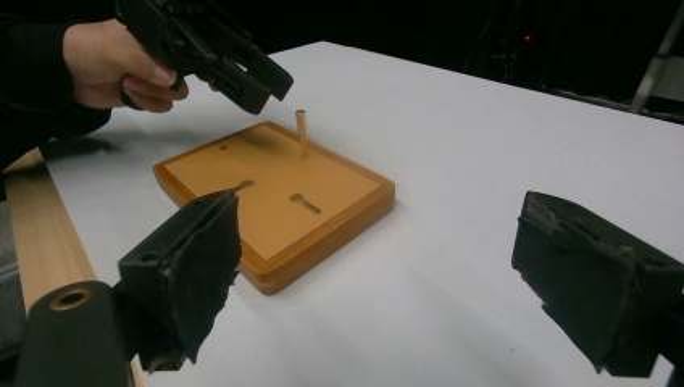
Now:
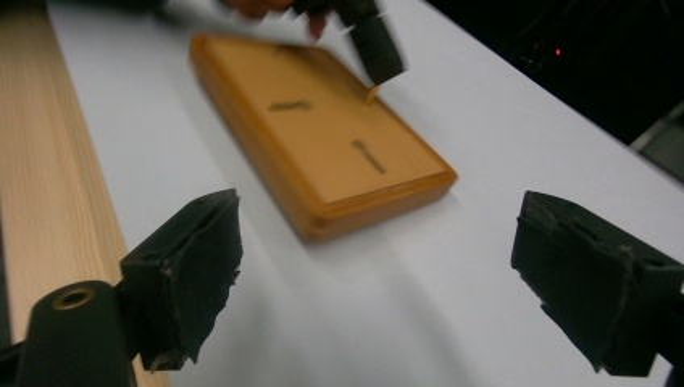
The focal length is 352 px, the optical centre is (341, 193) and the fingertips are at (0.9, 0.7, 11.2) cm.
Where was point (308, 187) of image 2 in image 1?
[252, 252]
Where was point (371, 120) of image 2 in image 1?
[308, 169]
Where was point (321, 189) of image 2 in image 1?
[261, 250]
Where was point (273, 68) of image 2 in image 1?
[221, 160]
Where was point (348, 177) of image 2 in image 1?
[286, 229]
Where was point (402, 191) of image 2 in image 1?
[337, 221]
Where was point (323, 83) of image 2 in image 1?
[264, 155]
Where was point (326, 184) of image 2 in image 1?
[266, 244]
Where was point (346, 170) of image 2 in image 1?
[283, 224]
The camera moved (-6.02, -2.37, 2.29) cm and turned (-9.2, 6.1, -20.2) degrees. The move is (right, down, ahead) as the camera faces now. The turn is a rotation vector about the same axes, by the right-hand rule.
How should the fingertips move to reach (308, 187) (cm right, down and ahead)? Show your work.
In image 1: (252, 252)
Lens distortion: small
Without the rotation = (252, 252) rotated by (9.2, -6.1, 20.2) degrees = (207, 155)
Shift in x = 207 - 308 = -101 px
Pixels from centre = 207 - 341 = -134 px
Depth = (focal length * move right - pixels from centre * move ahead) / shift = (352 * (-6.02) - (-134) * 2.29) / (-101) = (-2119.04 - (-306.86)) / (-101) = -1812.18 / (-101) = 17.9 cm
Right of the camera = (x - centre x) * depth / focal length = (308 - 341) * 17.9 / 352 = -1.7 cm
Down from the camera = (y - centre y) * depth / focal length = (187 - 193) * 17.9 / 352 = -0.3 cm
Offset = (right, down, depth) - fingertips = (-1.7, -0.3, 17.9) - (0.9, 0.7, 11.2) = (-2.6, -1.0, 6.7) cm
Between the fingers? no
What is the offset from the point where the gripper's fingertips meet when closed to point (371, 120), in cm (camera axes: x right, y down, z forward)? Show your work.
In image 1: (308, 169)
Lens distortion: small
Without the rotation = (308, 169) rotated by (9.2, -6.1, 20.2) degrees = (290, 94)
Shift in x = 290 - 371 = -81 px
Pixels from centre = 290 - 341 = -51 px
Depth = (focal length * move right - pixels from centre * move ahead) / shift = (352 * (-6.02) - (-51) * 2.29) / (-81) = (-2119.04 - (-116.79)) / (-81) = -2002.25 / (-81) = 24.7 cm
Right of the camera = (x - centre x) * depth / focal length = (371 - 341) * 24.7 / 352 = 2.1 cm
Down from the camera = (y - centre y) * depth / focal length = (120 - 193) * 24.7 / 352 = -5.1 cm
Offset = (right, down, depth) - fingertips = (2.1, -5.1, 24.7) - (0.9, 0.7, 11.2) = (1.2, -5.8, 13.5) cm
Between the fingers? no
